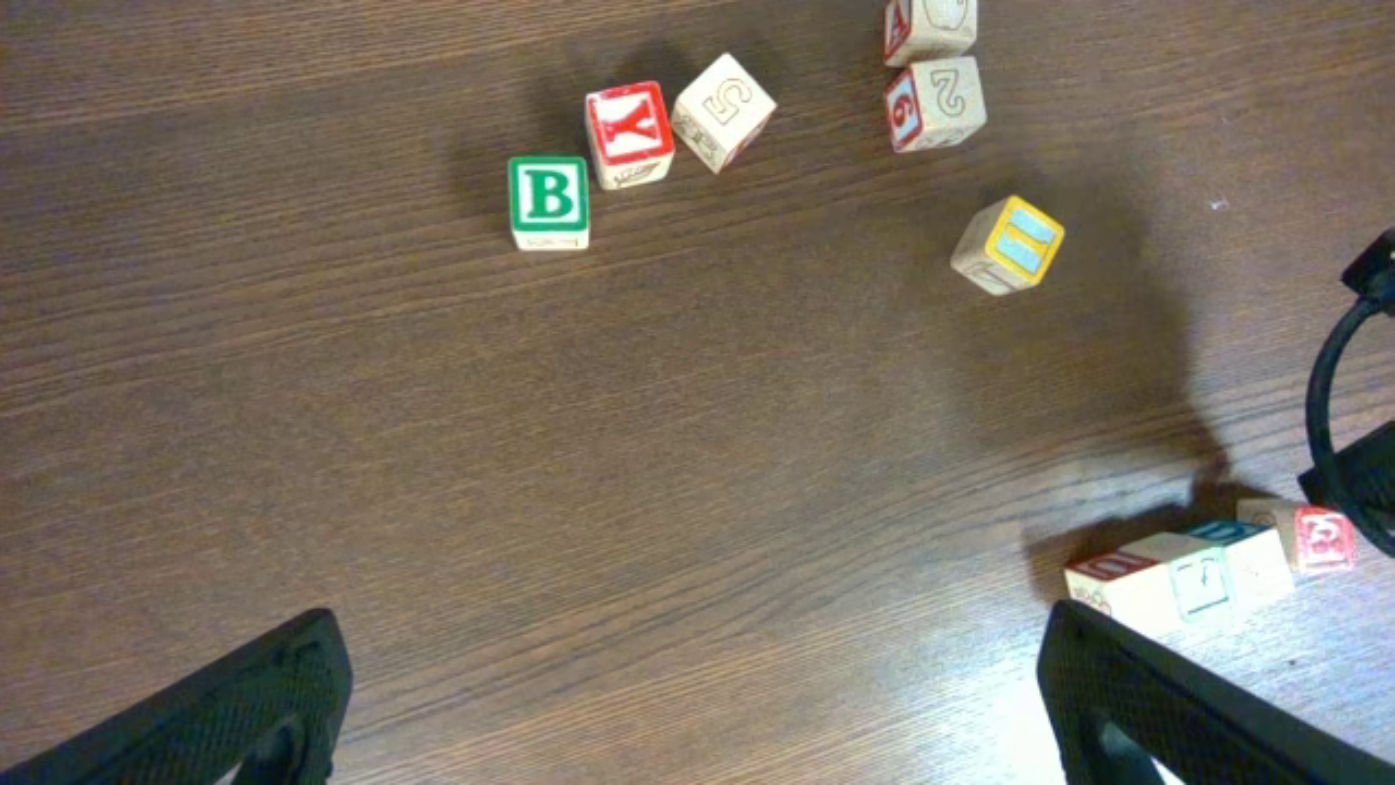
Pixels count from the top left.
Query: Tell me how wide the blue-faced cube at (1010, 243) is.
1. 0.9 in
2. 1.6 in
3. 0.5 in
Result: 2. 1.6 in
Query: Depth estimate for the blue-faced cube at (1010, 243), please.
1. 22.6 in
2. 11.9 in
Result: 2. 11.9 in
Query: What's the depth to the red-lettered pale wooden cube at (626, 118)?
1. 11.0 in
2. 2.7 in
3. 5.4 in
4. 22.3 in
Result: 1. 11.0 in
